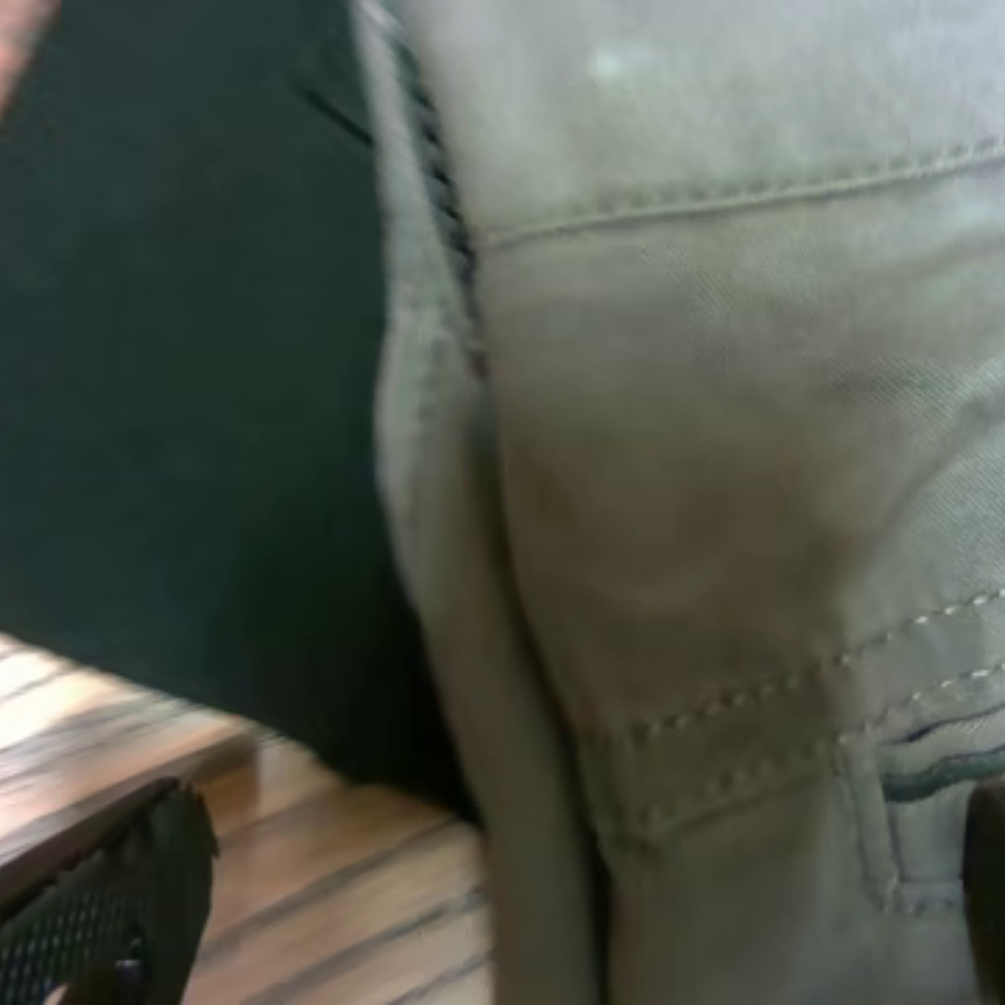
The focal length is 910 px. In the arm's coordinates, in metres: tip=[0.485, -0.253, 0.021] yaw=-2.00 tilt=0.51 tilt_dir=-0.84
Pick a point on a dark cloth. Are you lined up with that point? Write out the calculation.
Dark cloth: at (90, 478)
Spot straight below the gripper: (547, 771)
Offset right in the picture ≈ -0.055 m
Offset up in the picture ≈ 0.038 m
Picture right, in the arm's axes = (cos(yaw), sin(yaw)) = (cos(-2.00), sin(-2.00)) = (-0.416, -0.909)
Picture up, in the arm's axes = (-sin(yaw), cos(yaw)) = (0.909, -0.416)
Move = offset right × picture right + offset up × picture up = -0.055 × (-0.416, -0.909) + 0.038 × (0.909, -0.416) = (0.057, 0.034) m
Target = tip + move = (0.485, -0.253) + (0.057, 0.034) = (0.542, -0.219) m
Distance to move = √(0.057² + 0.034²) = 0.066 m
Lined up (within 0.02 m)? 0.066 ≥ 0.02, so no
